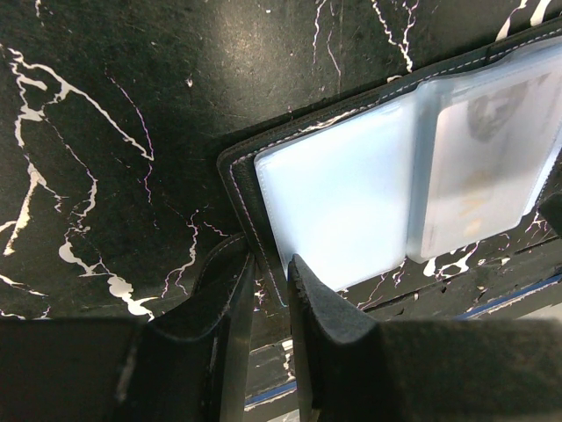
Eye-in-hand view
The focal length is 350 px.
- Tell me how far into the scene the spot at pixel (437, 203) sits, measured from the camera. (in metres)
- 0.150 m, roughly.
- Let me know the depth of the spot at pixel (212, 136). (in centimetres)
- 10.9 cm, roughly.
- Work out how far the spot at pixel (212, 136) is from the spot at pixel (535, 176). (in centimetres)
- It's about 15.0 cm.
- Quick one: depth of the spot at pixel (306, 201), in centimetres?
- Roughly 12.8 cm from the viewpoint.
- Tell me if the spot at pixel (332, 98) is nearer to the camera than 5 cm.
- No
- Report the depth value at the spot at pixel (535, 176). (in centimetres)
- About 15.9 cm.
